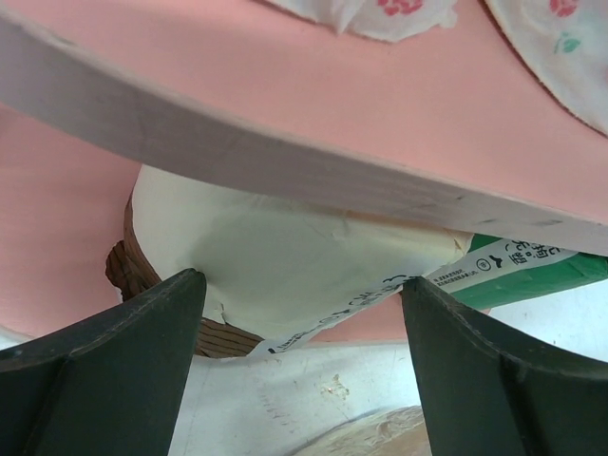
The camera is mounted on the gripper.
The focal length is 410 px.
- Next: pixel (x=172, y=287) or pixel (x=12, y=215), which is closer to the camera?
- Pixel (x=172, y=287).
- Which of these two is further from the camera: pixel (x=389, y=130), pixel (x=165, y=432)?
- Pixel (x=165, y=432).
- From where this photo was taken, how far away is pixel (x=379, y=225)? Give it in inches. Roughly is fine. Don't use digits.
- Four inches.
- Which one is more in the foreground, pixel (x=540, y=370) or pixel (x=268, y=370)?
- Pixel (x=540, y=370).
